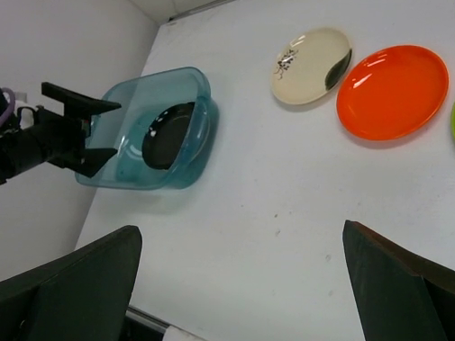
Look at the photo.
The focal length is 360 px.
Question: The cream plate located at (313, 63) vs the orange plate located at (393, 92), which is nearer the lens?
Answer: the orange plate

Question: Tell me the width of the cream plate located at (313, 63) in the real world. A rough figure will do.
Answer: 15 centimeters

